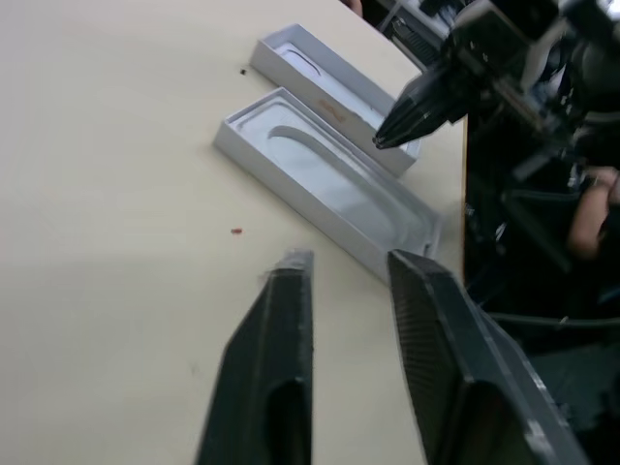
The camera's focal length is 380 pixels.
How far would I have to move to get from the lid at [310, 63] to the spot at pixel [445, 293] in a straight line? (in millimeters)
Around 370 millimeters, point to point.
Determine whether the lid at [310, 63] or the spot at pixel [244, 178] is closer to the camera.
The spot at pixel [244, 178] is closer to the camera.
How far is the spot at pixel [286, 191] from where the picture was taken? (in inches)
Roughly 9.7 inches from the viewpoint.
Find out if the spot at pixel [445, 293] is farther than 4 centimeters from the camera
Yep.
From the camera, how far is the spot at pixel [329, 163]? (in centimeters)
Around 30.8 centimeters.
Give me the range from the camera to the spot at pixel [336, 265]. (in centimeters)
I'd say 23.9 centimeters.
